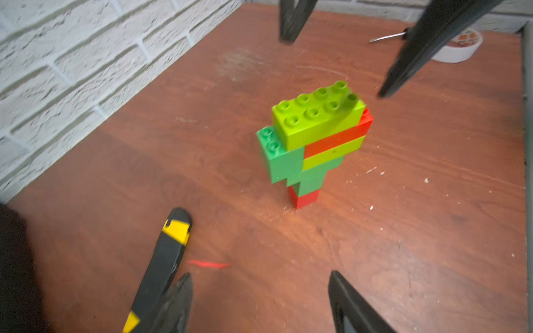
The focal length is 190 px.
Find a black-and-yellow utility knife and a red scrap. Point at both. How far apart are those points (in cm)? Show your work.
Black-and-yellow utility knife: at (170, 259), depth ≈ 23.8 cm
Red scrap: at (209, 264), depth ≈ 24.5 cm
Difference in the image plane ≈ 4.8 cm
Depth difference = 24.5 - 23.8 = 0.7 cm
Total distance = √(difference in the image plane² + depth difference²) = √(4.8² + 0.7²) = 4.9 cm
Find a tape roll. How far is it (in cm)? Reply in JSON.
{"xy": [458, 45], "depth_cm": 37.7}
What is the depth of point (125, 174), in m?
0.34
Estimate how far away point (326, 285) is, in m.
0.22
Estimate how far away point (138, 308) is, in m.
0.22
